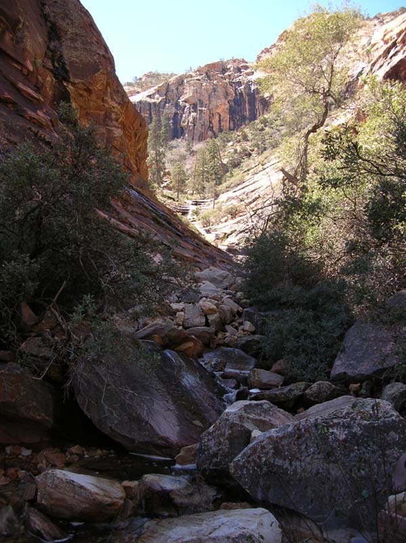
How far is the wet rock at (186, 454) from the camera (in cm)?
476.2
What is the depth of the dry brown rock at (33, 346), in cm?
503.9
